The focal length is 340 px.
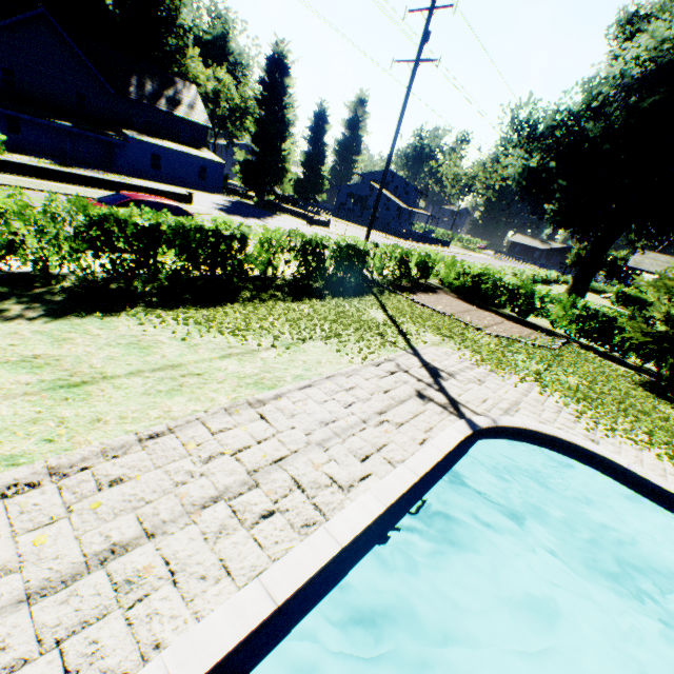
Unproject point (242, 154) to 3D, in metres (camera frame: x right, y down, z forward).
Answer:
(-10.47, -20.30, 37.44)

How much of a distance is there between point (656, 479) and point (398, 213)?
56.9 m

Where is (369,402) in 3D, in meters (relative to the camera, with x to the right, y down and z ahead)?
(0.59, 1.21, 6.19)

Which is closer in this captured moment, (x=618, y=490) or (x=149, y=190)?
(x=618, y=490)

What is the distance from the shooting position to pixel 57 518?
305 centimetres

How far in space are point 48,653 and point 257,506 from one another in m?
1.80

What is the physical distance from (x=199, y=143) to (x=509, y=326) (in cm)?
4272

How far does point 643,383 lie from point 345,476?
13.0m

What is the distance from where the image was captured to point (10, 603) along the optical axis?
245cm

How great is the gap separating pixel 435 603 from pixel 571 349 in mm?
11840

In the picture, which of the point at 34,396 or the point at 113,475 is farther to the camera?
the point at 34,396

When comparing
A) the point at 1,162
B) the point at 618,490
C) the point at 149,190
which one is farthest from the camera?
the point at 149,190

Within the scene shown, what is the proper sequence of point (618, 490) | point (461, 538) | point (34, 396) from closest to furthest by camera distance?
point (34, 396) < point (618, 490) < point (461, 538)

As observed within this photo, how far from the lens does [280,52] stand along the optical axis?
3394 cm

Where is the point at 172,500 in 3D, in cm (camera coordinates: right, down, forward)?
(-171, 170, 349)

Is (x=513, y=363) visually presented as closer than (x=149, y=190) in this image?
Yes

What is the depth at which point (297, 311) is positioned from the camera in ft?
31.9

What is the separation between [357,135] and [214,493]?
283 ft

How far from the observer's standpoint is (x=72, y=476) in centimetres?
345

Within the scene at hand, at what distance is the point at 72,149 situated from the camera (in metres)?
33.2

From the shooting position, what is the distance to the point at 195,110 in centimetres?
4050

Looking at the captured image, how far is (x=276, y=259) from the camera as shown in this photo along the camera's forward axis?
1209 cm

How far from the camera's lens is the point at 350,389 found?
647 centimetres
